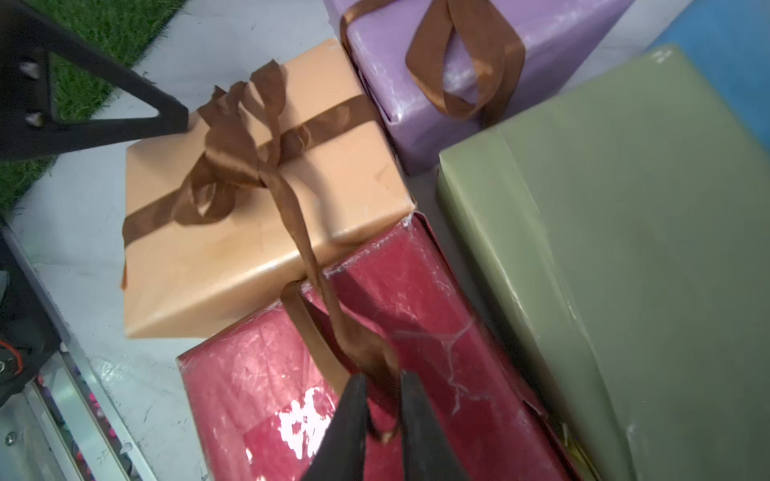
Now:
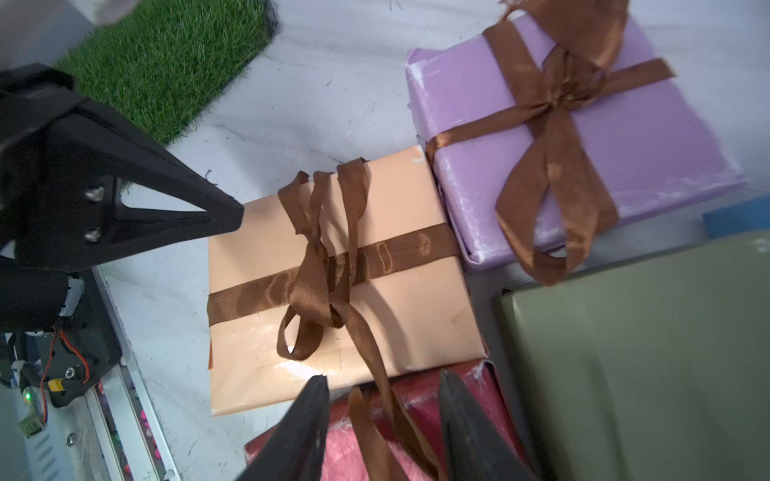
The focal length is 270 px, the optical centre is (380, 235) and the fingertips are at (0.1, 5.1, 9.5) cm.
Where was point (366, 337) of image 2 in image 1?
[290, 202]
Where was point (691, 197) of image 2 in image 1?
[589, 16]
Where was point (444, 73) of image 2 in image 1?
out of view
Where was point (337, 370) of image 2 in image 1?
[258, 254]
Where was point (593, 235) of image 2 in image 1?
[502, 67]
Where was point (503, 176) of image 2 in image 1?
[411, 34]
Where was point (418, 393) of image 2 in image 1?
[350, 256]
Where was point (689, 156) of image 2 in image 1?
out of view
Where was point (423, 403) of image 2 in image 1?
[355, 262]
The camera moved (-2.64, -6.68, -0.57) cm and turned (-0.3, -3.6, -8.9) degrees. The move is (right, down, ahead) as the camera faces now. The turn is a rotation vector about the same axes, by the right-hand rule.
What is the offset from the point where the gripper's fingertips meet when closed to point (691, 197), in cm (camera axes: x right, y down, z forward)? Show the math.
Match in image 1: (589, 16)
Lens distortion: small, but non-square pixels can throw off triangulation
Depth by eye ~ 13.0 cm
Right of the camera ~ 15.1 cm
Down from the camera ~ -1.7 cm
From the fingertips = (right, down, depth) - fingertips = (15.1, -1.7, 13.0) - (0.1, 5.1, 9.5) = (15.0, -6.8, 3.5) cm
Between the fingers? no
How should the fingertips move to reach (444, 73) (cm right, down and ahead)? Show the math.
Match in image 1: out of view, so can't triangulate
Depth by eye ~ 17.3 cm
Right of the camera ~ 4.1 cm
Down from the camera ~ -9.6 cm
From the fingertips = (right, down, depth) - fingertips = (4.1, -9.6, 17.3) - (0.1, 5.1, 9.5) = (4.0, -14.7, 7.8) cm
Between the fingers? no
